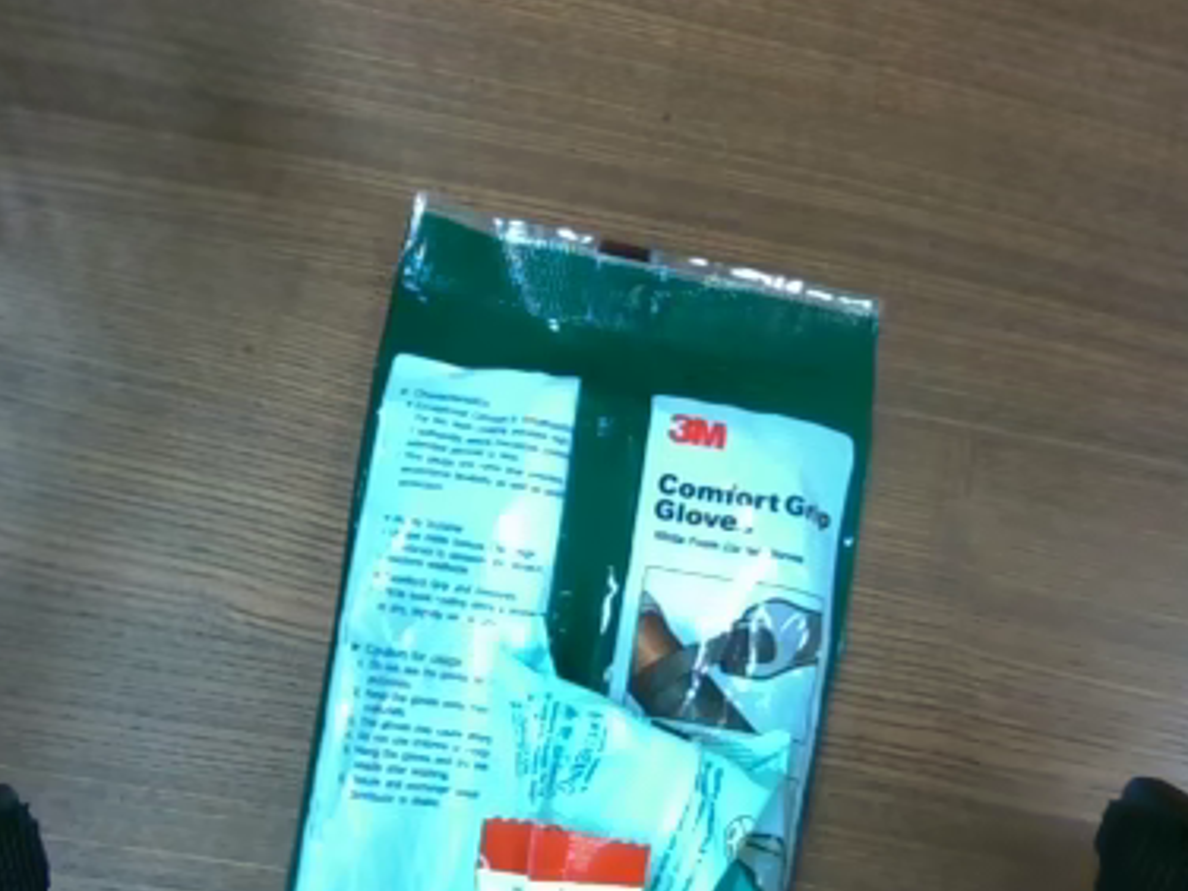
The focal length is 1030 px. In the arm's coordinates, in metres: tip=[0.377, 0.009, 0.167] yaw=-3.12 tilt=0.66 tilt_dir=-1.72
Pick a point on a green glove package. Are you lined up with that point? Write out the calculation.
Green glove package: pixel (608, 510)
Where the gripper would land if it went straight down: (498, 747)
Offset right in the picture ≈ 0.029 m
Offset up in the picture ≈ 0.058 m
Picture right, in the arm's axes = (cos(yaw), sin(yaw)) = (cos(-3.12), sin(-3.12)) = (-1.000, -0.022)
Picture up, in the arm's axes = (-sin(yaw), cos(yaw)) = (0.022, -1.000)
Move = offset right * picture right + offset up * picture up = 0.029 * (-1.000, -0.022) + 0.058 * (0.022, -1.000) = (-0.028, -0.059) m
Goal = tip + move = (0.377, 0.009) + (-0.028, -0.059) = (0.349, -0.050) m
Length of the move = sqrt((-0.028)^2 + (-0.059)^2) = 0.065 m
Lined up (within 0.02 m)? 0.065 >= 0.02, so no
